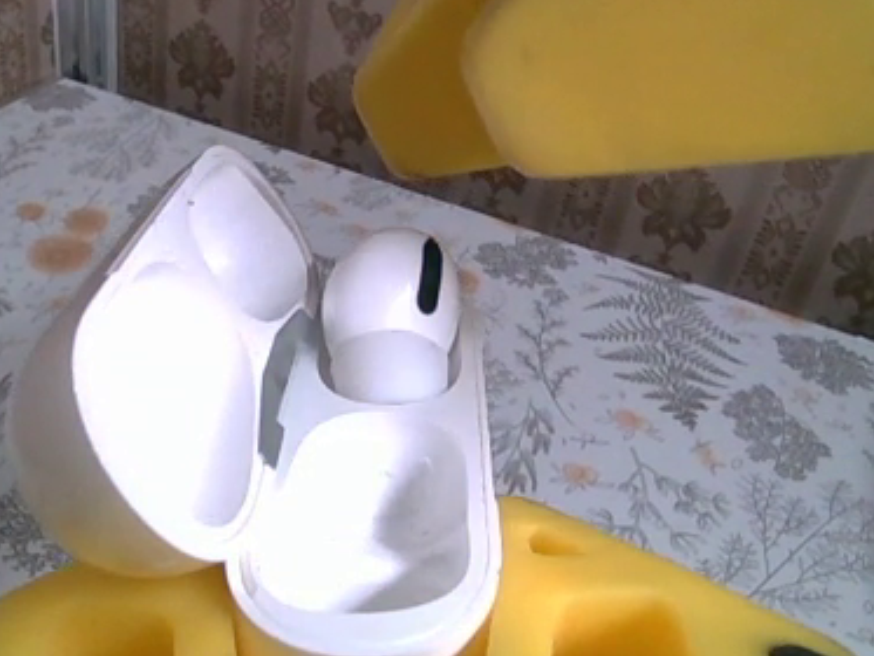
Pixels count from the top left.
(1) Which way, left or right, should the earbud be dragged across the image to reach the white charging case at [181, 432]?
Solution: left
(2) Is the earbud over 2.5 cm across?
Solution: No
